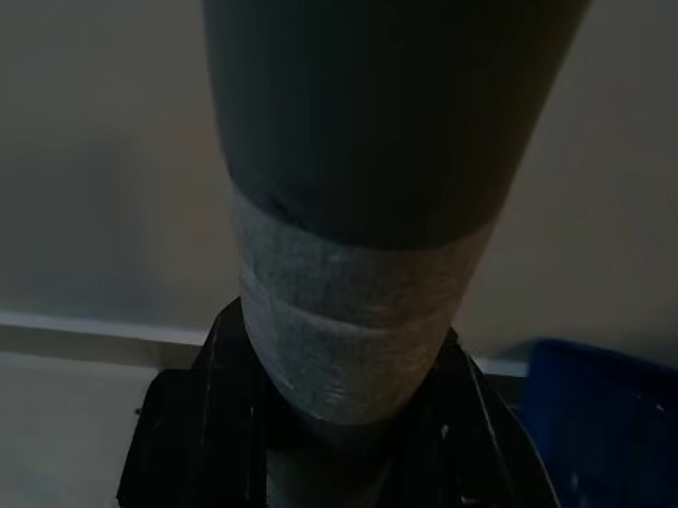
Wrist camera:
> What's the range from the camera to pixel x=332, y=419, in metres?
Estimated at 0.071 metres.
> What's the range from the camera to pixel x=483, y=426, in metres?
Estimated at 0.069 metres.
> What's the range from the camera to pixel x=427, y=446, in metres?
Estimated at 0.069 metres.
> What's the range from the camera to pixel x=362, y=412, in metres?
Estimated at 0.071 metres.
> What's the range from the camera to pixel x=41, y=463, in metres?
Estimated at 0.804 metres.
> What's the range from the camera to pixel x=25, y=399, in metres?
Estimated at 0.842 metres.
